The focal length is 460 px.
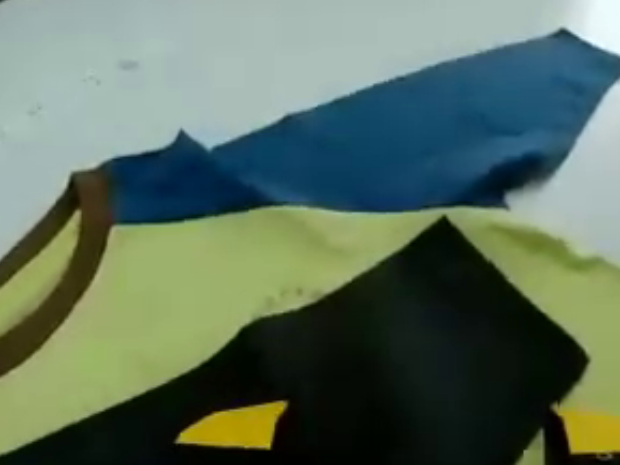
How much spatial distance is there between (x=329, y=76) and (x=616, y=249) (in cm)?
21.7

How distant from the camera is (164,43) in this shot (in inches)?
14.40

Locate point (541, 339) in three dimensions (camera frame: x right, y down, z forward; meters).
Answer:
(0.085, 0.042, 0.152)

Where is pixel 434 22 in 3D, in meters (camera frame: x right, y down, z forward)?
(0.108, -0.197, 0.381)

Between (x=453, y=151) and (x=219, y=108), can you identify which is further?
(x=219, y=108)

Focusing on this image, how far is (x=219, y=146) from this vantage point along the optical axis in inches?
9.72

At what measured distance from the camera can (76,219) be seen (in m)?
0.21

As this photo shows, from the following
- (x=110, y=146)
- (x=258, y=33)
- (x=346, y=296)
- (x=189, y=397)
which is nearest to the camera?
(x=189, y=397)

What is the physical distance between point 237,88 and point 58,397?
0.728 ft

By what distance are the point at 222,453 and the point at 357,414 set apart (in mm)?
61

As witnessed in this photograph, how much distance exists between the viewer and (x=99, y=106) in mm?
295

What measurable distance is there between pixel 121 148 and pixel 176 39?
16.3 cm

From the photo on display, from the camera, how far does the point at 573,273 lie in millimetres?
173

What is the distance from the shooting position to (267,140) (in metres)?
0.25

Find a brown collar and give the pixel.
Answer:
(3, 318)

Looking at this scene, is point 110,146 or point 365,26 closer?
point 110,146

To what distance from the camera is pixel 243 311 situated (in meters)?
0.17

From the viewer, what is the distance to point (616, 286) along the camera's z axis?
166 millimetres
